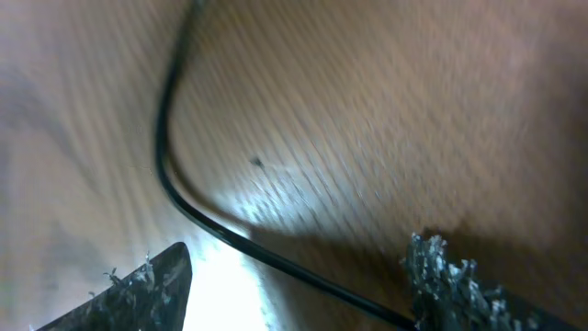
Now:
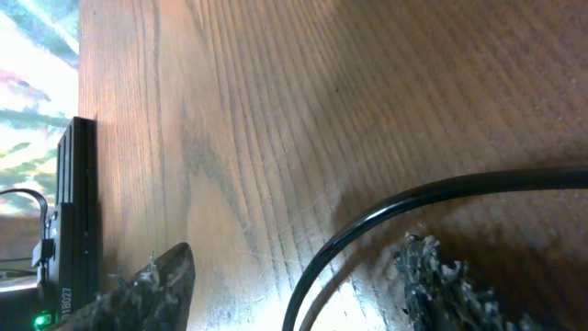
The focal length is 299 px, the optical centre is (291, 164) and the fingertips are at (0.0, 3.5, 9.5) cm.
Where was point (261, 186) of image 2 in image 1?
[98, 124]
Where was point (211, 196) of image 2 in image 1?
[40, 144]
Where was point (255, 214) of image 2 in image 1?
[92, 151]
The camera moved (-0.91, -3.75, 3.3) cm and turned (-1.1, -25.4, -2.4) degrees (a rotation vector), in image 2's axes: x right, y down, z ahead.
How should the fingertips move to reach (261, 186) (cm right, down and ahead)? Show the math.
In image 1: (98, 124)
Lens distortion: small
Corrected for the turn = (98, 124) rotated by (1.1, 25.4, 2.4) degrees = (253, 120)
Shift in y = 120 - 186 = -66 px
Pixels from centre = 120 - 164 = -44 px
Depth = (focal length × move down - pixels from centre × move ahead) / shift = (299 × (-3.75) - (-44) × 3.3) / (-66) = (-1121.25 - (-145.2)) / (-66) = -976.05 / (-66) = 14.8 cm
Right of the camera = (x - centre x) × depth / focal length = (261 - 291) × 14.8 / 299 = -1.5 cm
Down from the camera = (y - centre y) × depth / focal length = (186 - 164) × 14.8 / 299 = 1.1 cm
From the fingertips = (right, down, depth) - fingertips = (-1.5, 1.1, 14.8) - (0.0, 3.5, 9.5) = (-1.5, -2.4, 5.3) cm
Would closing now pinch that exact spot? no
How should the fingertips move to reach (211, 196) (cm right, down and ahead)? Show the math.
In image 1: (40, 144)
Lens distortion: small
Corrected for the turn = (40, 144) rotated by (1.1, 25.4, 2.4) degrees = (214, 137)
Shift in y = 137 - 196 = -59 px
Pixels from centre = 137 - 164 = -27 px
Depth = (focal length × move down - pixels from centre × move ahead) / shift = (299 × (-3.75) - (-27) × 3.3) / (-59) = (-1121.25 - (-89.1)) / (-59) = -1032.15 / (-59) = 17.5 cm
Right of the camera = (x - centre x) × depth / focal length = (211 - 291) × 17.5 / 299 = -4.7 cm
Down from the camera = (y - centre y) × depth / focal length = (196 - 164) × 17.5 / 299 = 1.9 cm
From the fingertips = (right, down, depth) - fingertips = (-4.7, 1.9, 17.5) - (0.0, 3.5, 9.5) = (-4.7, -1.6, 8.0) cm
Would closing now pinch that exact spot? no
